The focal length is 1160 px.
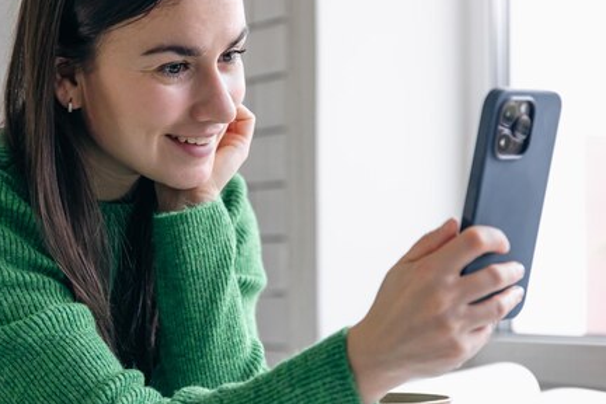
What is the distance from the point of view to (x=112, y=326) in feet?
3.93

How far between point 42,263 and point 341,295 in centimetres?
81

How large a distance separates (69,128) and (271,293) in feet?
2.28

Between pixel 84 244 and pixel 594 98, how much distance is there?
3.22ft

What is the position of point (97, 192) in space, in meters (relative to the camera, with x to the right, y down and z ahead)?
(-0.23, -0.01, 1.28)

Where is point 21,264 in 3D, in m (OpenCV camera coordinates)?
(-0.25, 0.05, 1.02)

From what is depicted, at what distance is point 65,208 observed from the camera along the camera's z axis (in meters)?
1.14

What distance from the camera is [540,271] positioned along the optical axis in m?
1.90

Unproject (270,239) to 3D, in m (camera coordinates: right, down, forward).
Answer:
(-0.05, 0.06, 1.83)

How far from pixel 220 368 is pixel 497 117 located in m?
0.55

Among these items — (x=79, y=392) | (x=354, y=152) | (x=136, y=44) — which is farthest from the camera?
(x=354, y=152)

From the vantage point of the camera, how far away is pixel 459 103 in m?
1.94

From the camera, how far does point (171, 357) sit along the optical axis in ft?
4.11

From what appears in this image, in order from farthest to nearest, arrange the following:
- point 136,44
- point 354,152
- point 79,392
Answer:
point 354,152 → point 136,44 → point 79,392

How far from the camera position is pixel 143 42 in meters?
1.12

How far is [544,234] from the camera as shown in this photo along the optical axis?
189 cm

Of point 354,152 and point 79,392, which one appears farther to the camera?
point 354,152

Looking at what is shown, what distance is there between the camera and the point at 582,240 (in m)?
1.84

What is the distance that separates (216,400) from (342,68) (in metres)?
0.96

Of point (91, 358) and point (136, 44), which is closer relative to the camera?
point (91, 358)

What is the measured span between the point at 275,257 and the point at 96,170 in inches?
23.2

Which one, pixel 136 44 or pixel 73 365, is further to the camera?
pixel 136 44

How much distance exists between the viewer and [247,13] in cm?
187
